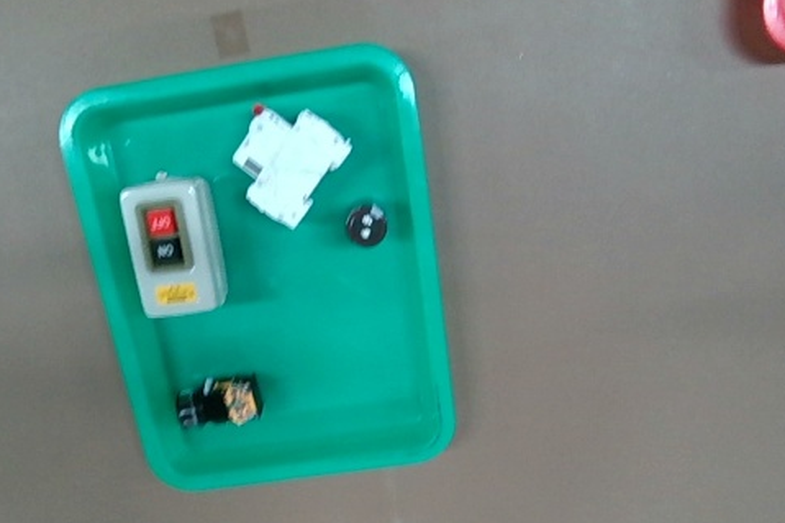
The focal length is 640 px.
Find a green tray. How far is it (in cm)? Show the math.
Location: (417, 351)
Opposite edges: (229, 66), (296, 477)
Apparent size = √((296 - 229)² + (477 - 66)²) = 416 px
Physical size ≈ 33.2 cm
Depth = focal length × physical size / apparent size = 640 × 33.2 / 416 = 51.1 cm
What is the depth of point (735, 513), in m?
0.578
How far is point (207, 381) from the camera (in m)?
0.536
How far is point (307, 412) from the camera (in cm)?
55.5
